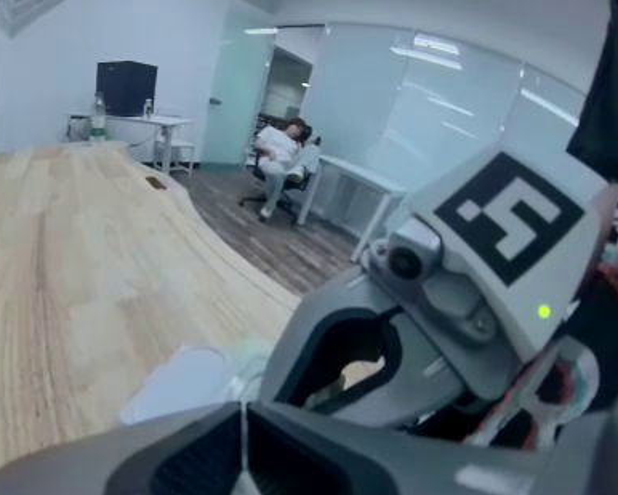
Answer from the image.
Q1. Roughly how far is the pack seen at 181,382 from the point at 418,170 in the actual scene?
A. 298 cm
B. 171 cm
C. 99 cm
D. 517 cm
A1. A. 298 cm

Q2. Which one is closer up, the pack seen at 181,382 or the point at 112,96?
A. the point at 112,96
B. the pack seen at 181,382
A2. B. the pack seen at 181,382

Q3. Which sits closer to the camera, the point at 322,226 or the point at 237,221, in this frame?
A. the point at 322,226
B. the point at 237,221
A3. B. the point at 237,221

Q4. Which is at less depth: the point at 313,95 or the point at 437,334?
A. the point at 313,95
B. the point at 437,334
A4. B. the point at 437,334

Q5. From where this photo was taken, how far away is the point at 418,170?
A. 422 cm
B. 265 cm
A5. B. 265 cm

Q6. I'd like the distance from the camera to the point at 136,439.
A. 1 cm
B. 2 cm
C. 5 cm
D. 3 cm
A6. C. 5 cm

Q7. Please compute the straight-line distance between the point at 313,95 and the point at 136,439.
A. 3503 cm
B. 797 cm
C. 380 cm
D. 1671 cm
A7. C. 380 cm

